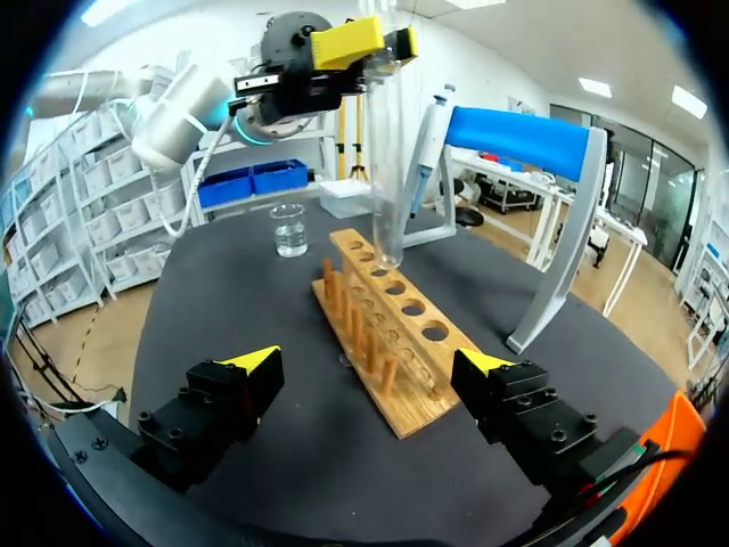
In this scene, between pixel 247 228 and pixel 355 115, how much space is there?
2105mm

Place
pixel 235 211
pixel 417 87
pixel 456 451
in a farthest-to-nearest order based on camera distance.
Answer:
1. pixel 417 87
2. pixel 235 211
3. pixel 456 451

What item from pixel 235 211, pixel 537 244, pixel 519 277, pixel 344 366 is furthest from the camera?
pixel 235 211

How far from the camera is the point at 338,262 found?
414 millimetres

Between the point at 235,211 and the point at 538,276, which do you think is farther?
the point at 235,211

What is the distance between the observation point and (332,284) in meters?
0.266

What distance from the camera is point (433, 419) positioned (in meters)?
0.181

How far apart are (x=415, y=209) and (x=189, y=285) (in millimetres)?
422

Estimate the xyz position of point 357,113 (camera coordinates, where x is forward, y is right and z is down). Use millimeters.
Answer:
(1757, -105, -1300)

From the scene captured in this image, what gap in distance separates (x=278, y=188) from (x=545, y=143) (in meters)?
1.709

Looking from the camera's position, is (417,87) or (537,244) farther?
(417,87)

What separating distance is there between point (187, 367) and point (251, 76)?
12.28 inches

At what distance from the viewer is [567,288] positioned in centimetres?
27.9

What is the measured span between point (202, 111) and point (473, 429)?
474 mm

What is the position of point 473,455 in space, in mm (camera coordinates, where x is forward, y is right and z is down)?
(148, 92, 168)

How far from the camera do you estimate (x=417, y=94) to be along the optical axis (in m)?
2.272

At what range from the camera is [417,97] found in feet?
7.540

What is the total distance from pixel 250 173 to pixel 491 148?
196.3 centimetres

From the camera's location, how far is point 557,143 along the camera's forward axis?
180 millimetres

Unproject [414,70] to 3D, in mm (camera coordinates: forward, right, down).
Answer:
(2080, 521, -2281)

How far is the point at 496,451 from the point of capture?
0.479 feet

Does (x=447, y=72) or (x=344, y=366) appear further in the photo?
(x=447, y=72)

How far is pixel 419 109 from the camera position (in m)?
2.401
